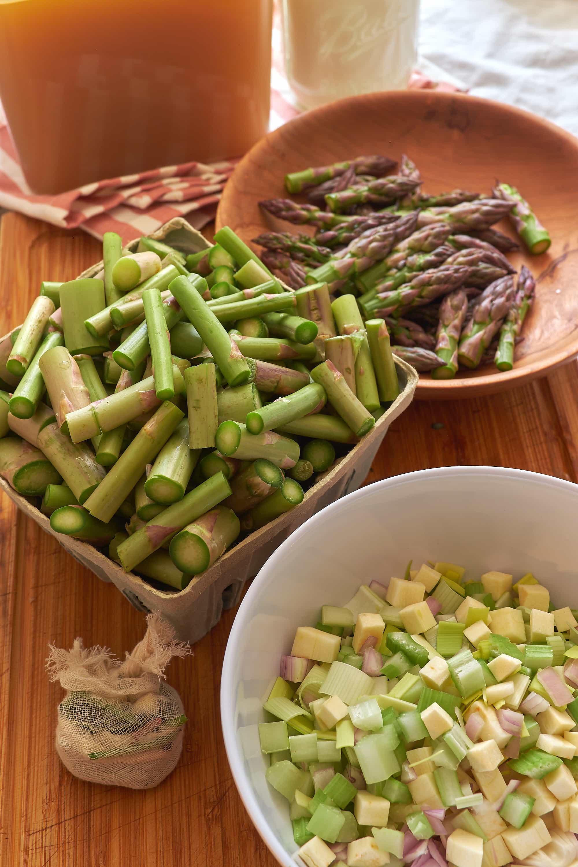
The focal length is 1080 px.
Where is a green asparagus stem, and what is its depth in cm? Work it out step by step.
Pixel: (133, 462)
Edge pixels: (94, 516), (174, 405)
Span in pixels = sqrt((174 - 94)^2 + (516 - 405)^2) = 137 px
True span ≈ 5.6 cm
Distance = focal length * true span / span in pixels = 1080 * 5.6 / 137 = 44.1 cm
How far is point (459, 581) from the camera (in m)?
0.473
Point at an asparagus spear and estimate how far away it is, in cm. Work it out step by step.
Pixel: (172, 521)
Edge pixels: (120, 560), (226, 480)
Span in pixels = sqrt((226 - 120)^2 + (560 - 480)^2) = 133 px
True span ≈ 5.3 cm
Distance = focal length * true span / span in pixels = 1080 * 5.3 / 133 = 43.0 cm
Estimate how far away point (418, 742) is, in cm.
40.7
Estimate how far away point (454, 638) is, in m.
0.436
